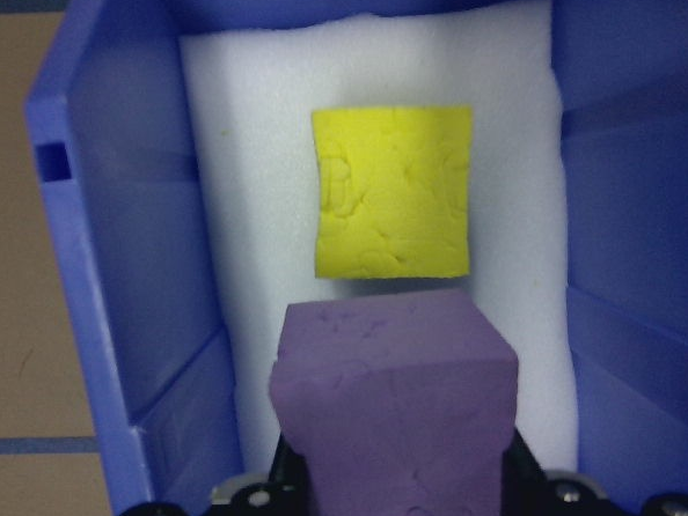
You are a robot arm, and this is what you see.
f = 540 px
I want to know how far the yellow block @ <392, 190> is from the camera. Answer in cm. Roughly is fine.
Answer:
The depth is 20 centimeters.
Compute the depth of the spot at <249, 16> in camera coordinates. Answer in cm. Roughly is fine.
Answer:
Roughly 24 centimeters.
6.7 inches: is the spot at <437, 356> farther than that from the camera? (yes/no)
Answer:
No
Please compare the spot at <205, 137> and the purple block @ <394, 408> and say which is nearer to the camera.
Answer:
Pretty sure it's the purple block @ <394, 408>.
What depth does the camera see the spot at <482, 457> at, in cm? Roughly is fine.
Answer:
Depth: 13 centimeters.
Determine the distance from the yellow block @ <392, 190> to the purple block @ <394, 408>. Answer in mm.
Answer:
Best guess: 97 millimeters.
